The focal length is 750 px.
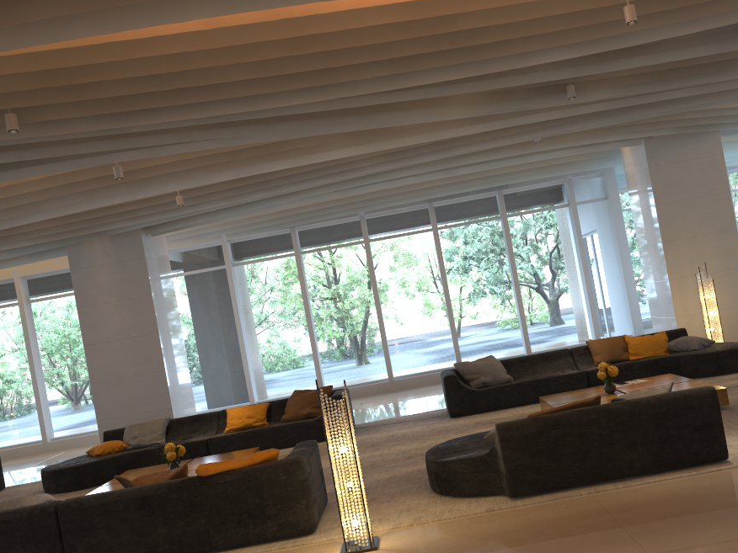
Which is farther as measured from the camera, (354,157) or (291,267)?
(291,267)

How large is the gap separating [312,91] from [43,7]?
2605 millimetres

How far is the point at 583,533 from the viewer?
4513 mm

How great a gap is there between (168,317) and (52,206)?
3.79 metres

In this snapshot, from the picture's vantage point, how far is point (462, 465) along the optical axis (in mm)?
5743

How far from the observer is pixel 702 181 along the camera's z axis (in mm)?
11985

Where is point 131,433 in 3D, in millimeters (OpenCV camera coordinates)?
(-3250, 2166, 10367)

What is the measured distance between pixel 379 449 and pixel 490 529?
367cm

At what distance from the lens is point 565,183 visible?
48.1 feet

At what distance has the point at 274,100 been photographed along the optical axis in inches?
262

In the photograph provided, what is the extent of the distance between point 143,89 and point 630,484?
4888 millimetres

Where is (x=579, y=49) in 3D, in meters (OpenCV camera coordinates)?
(1.87, -2.02, 6.64)

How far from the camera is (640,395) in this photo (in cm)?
572

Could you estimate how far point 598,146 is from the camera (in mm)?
11908

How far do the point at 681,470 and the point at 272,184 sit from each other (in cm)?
700

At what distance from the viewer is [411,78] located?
6.70 metres

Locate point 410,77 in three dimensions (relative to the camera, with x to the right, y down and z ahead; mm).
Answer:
(374, -1768, 6706)

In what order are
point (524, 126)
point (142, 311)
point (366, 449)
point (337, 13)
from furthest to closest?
point (142, 311)
point (524, 126)
point (366, 449)
point (337, 13)

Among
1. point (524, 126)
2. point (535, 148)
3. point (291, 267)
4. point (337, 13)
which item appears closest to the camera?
point (337, 13)

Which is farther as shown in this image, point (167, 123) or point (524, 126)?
point (524, 126)

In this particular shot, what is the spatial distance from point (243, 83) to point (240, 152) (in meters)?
2.63

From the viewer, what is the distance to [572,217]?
47.9 ft

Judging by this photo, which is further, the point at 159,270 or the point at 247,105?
the point at 159,270
